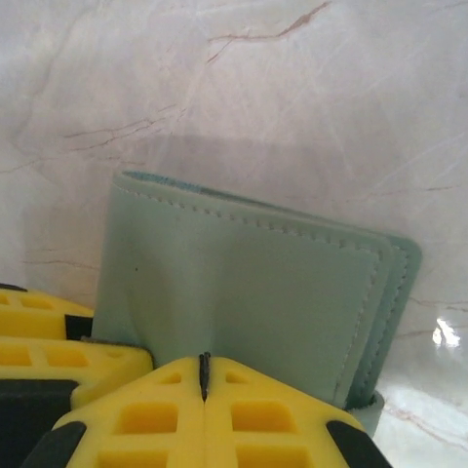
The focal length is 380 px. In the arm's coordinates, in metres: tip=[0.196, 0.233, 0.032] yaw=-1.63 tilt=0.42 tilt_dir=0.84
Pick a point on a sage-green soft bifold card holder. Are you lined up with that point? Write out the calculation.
Sage-green soft bifold card holder: pixel (294, 294)
Going straight down, the gripper lands at: (231, 335)
Offset right in the picture ≈ 0.020 m
Offset up in the picture ≈ 0.020 m
Picture right, in the arm's axes = (cos(yaw), sin(yaw)) = (cos(-1.63), sin(-1.63)) = (-0.059, -0.998)
Picture up, in the arm's axes = (-sin(yaw), cos(yaw)) = (0.998, -0.059)
Move = offset right × picture right + offset up × picture up = 0.020 × (-0.059, -0.998) + 0.020 × (0.998, -0.059) = (0.019, -0.021) m
Goal = tip + move = (0.196, 0.233) + (0.019, -0.021) = (0.215, 0.212) m
Length of the move = √(0.019² + (-0.021)²) = 0.028 m
Lined up (within 0.02 m)? 0.028 ≥ 0.02, so no
